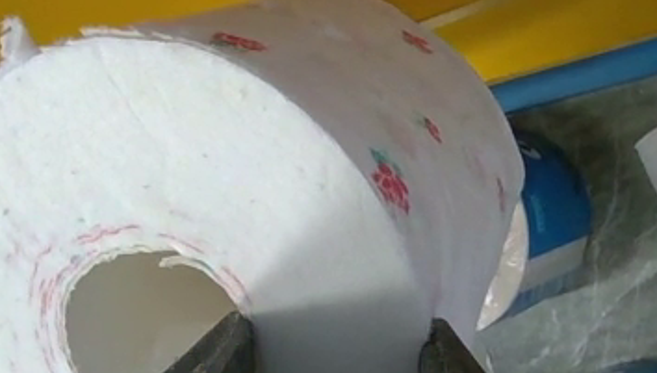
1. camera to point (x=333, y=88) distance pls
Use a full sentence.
The distance from the camera to point (x=333, y=88) is 141 millimetres.
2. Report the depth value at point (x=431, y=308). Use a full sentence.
The photo places point (x=431, y=308) at a depth of 132 millimetres.
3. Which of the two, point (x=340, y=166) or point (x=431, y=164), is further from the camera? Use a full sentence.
In this photo, of point (x=340, y=166) and point (x=431, y=164), the more distant one is point (x=431, y=164).
